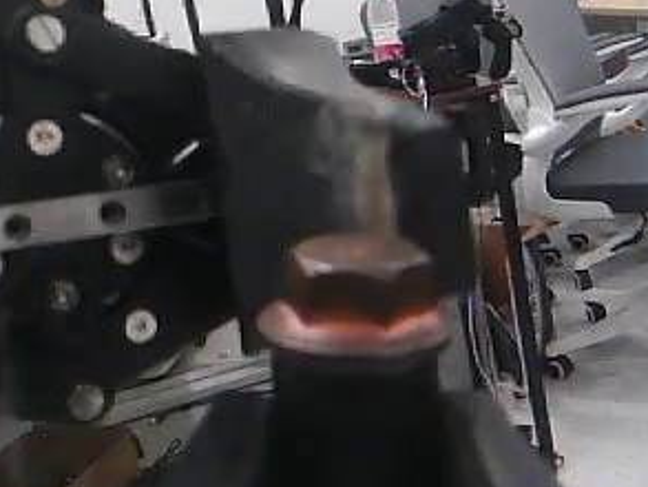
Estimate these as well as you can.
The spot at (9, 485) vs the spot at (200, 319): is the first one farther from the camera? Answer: Yes
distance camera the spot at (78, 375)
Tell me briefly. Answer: About 19.0 centimeters from the camera.
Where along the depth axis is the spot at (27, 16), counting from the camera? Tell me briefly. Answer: Looks like 18.2 centimeters.
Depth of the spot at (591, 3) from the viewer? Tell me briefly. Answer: About 384.5 centimeters.
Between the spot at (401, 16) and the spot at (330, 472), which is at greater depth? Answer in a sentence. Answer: The farther one is the spot at (401, 16).
